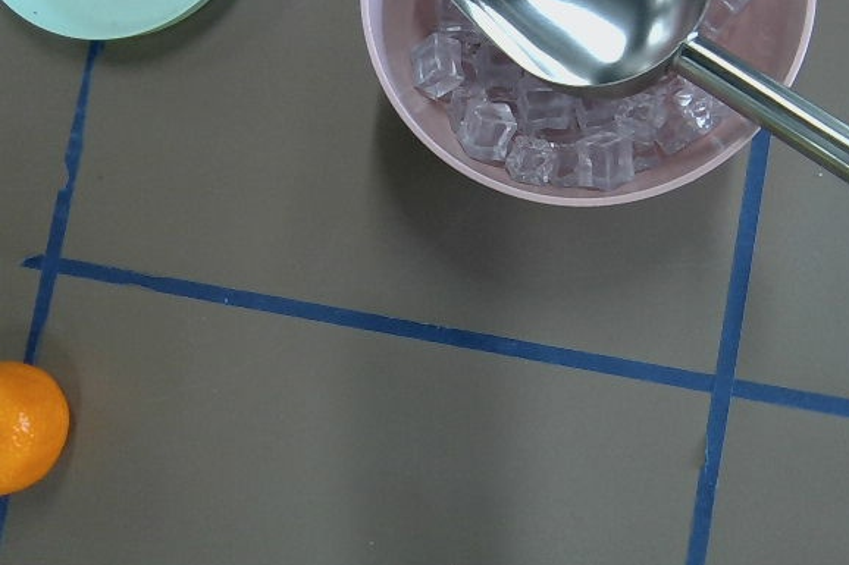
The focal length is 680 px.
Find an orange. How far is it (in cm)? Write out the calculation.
Pixel: (34, 407)
Endpoints: (34, 367), (34, 482)
Size in the image = 482 - 367 = 115 px
True size ≈ 6.3 cm
Distance from the camera = focal length × true size / size in the image = 680 × 6.3 / 115 = 37.3 cm
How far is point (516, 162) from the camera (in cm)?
34.2
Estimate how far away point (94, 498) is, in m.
0.401
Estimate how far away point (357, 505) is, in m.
0.389
